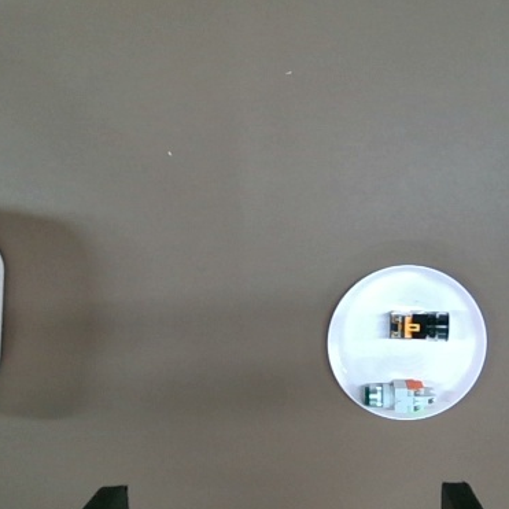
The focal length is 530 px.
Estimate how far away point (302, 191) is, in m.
0.623
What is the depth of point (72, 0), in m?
0.609
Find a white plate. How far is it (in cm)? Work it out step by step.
Position in the image: (364, 354)
Edges: (328, 342), (486, 342)
Apparent size = 486 − 328 = 158 px
Real size ≈ 18.5 cm
Distance = focal length × real size / apparent size = 530 × 18.5 / 158 = 62.1 cm
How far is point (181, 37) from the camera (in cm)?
60.8
